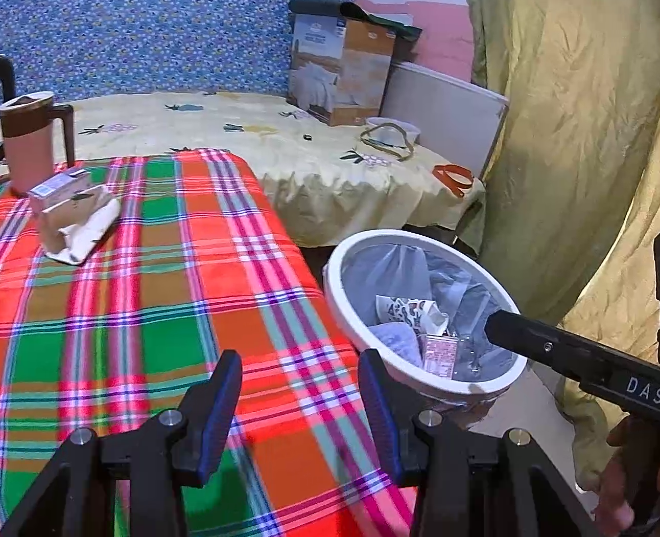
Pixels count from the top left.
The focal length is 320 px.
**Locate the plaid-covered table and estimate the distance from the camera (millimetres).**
(109, 312), 196 mm

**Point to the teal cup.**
can't see any teal cup

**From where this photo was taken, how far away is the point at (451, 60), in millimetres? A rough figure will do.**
1079

